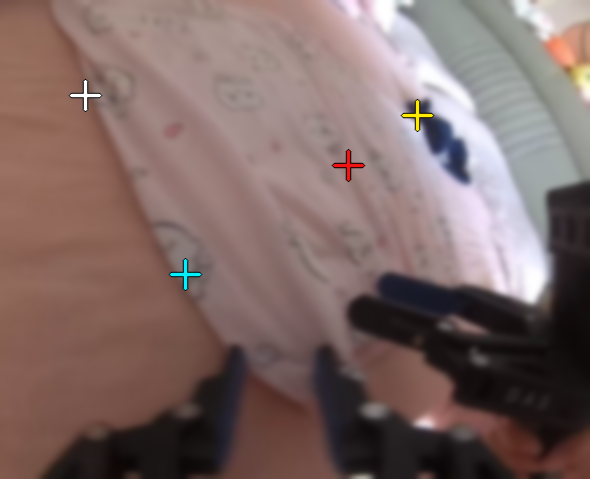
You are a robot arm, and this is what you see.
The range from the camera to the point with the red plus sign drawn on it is 9 in.
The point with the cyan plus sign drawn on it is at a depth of 5 in.
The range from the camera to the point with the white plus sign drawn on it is 4 in.
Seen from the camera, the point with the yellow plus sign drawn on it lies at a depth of 18 in.
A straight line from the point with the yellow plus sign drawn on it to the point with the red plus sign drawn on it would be 12 in long.
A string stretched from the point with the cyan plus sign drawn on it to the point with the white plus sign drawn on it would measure 4 in.
